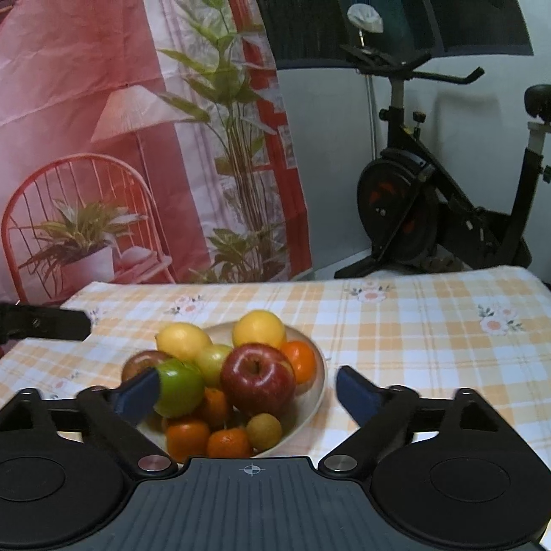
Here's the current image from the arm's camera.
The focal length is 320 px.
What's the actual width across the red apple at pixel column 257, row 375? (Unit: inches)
My estimate is 2.4 in.

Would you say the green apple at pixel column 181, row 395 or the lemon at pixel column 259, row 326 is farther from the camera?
The lemon is more distant.

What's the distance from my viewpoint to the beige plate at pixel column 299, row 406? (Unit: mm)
About 265 mm.

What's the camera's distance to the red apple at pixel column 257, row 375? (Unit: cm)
It's 24.1 cm away.

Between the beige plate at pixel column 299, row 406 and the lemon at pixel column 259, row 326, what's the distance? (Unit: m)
Close to 0.087 m.

